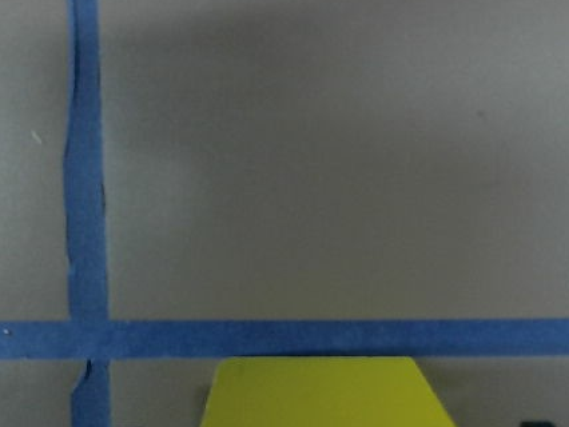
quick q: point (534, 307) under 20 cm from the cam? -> Yes
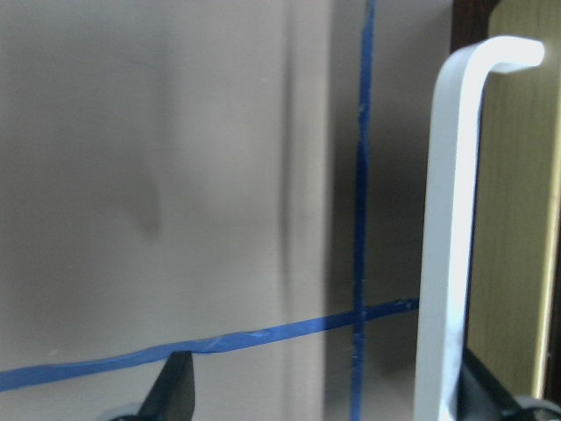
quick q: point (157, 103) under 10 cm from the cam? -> No
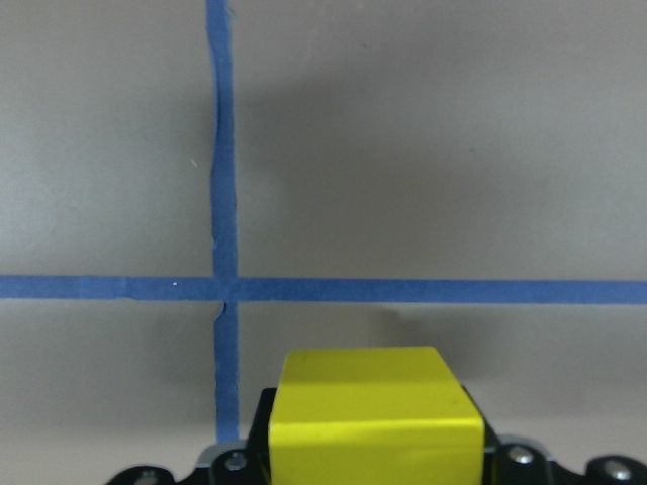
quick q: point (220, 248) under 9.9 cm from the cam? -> No
